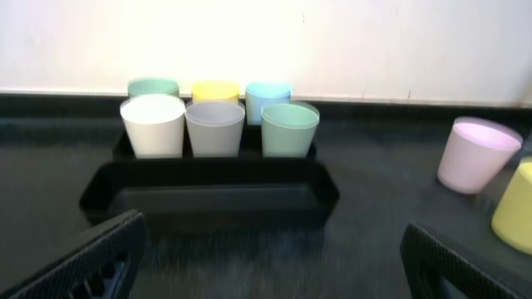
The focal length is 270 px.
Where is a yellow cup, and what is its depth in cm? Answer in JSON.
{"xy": [209, 90], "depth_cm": 41.1}
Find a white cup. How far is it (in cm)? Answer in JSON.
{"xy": [152, 112], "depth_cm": 36.0}
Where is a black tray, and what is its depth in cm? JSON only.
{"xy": [196, 195], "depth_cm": 32.8}
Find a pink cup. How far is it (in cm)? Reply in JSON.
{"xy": [483, 145], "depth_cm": 32.8}
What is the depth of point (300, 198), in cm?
33.5
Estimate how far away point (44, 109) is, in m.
0.46
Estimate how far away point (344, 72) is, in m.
0.48
